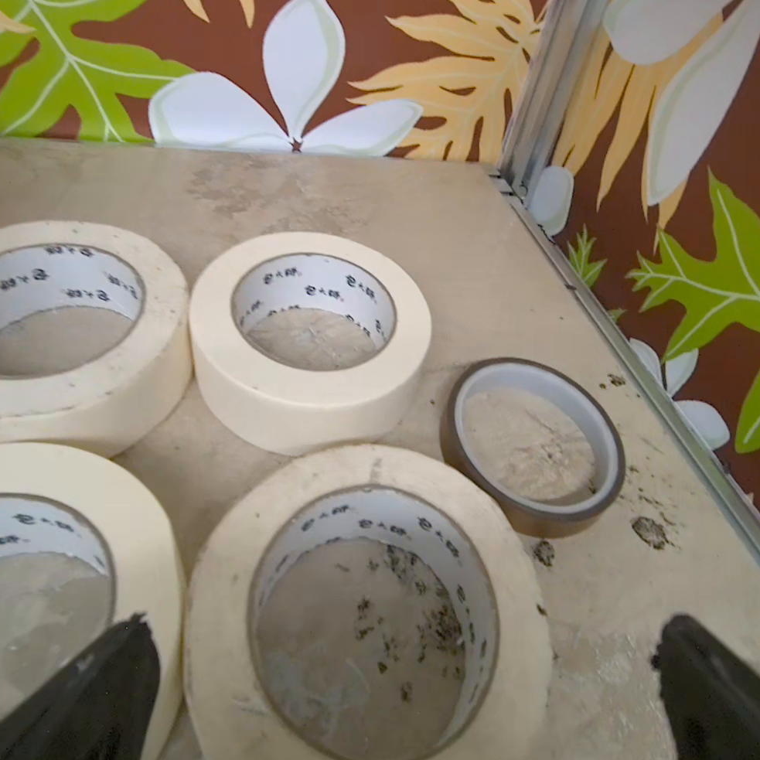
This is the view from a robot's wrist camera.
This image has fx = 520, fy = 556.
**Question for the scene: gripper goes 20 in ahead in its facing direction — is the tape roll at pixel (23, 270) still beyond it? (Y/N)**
N

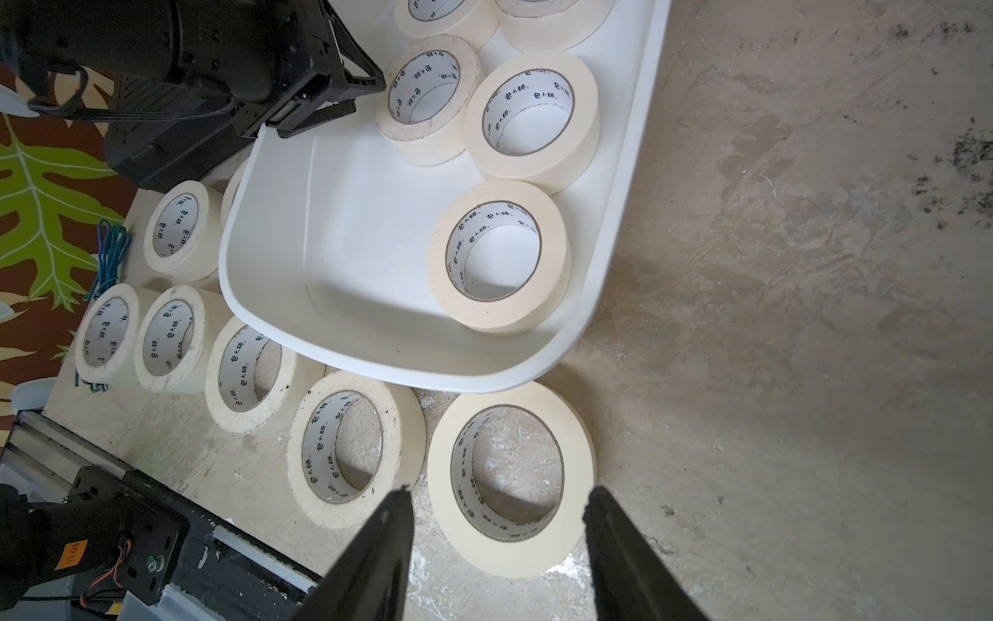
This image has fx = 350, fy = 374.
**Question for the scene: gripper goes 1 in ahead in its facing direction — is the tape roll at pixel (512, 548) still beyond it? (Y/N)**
Y

